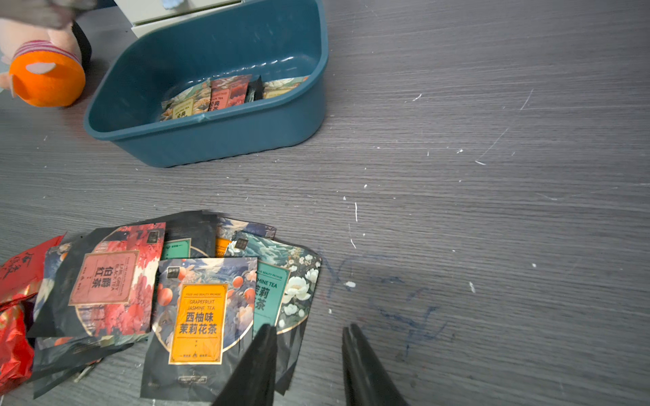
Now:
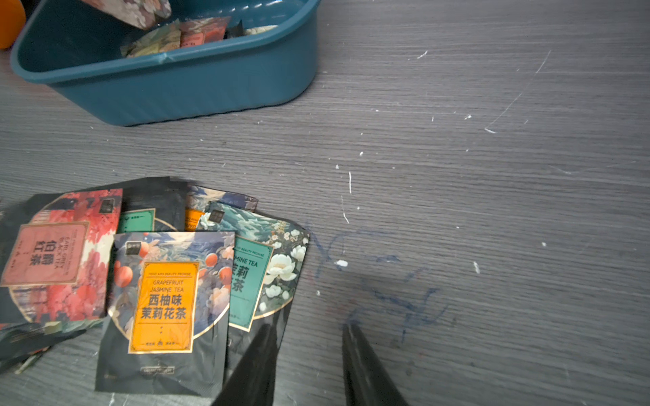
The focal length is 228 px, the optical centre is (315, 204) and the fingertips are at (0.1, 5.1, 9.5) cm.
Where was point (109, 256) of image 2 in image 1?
[154, 279]
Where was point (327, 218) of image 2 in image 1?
[336, 244]
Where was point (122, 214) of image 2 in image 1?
[164, 244]
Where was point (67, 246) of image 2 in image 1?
[121, 271]
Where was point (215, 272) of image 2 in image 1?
[241, 292]
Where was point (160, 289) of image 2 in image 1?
[195, 308]
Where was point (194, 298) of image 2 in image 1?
[223, 316]
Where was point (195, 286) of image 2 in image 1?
[224, 304]
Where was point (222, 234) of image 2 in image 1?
[246, 259]
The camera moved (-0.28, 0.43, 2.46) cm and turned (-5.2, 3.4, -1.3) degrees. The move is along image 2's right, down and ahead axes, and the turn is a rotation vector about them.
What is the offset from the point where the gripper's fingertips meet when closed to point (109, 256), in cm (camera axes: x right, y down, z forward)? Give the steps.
In image 1: (154, 279)
Lens distortion: small
With the camera's turn undone = (154, 279) rotated by (5.2, -3.4, 1.3) degrees = (136, 256)
Disparity in x = 136 − 109 = 27 px
Pixels from centre = 136 − 315 = -179 px
Depth = (focal length × move right − pixels from centre × move ahead) / disparity = (228 × (-0.28) − (-179) × 2.46) / 27 = (-63.84 − (-440.34)) / 27 = 376.5 / 27 = 13.9 cm
Right of the camera ≈ -12.6 cm
Down from the camera ≈ 3.0 cm
From the fingertips = (right, down, depth) − fingertips = (-12.6, 3.0, 13.9) − (0.1, 5.1, 9.5) = (-12.7, -2.1, 4.4) cm
If I closed now, would that point be between the fingertips? no
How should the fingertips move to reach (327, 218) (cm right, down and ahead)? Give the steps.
In image 1: (336, 244)
Lens distortion: small
With the camera's turn undone = (336, 244) rotated by (5.2, -3.4, 1.3) degrees = (322, 223)
Disparity in x = 322 − 327 = -5 px, too small to triangulate
Estimated depth ≈ 15.9 cm
Right of the camera = (x − centre x) × depth / focal length = (327 − 315) × 15.9 / 228 = 0.8 cm
Down from the camera = (y − centre y) × depth / focal length = (218 − 204) × 15.9 / 228 = 1.0 cm
From the fingertips = (right, down, depth) − fingertips = (0.8, 1.0, 15.9) − (0.1, 5.1, 9.5) = (0.7, -4.1, 6.4) cm
If I closed now, would that point be between the fingertips? no
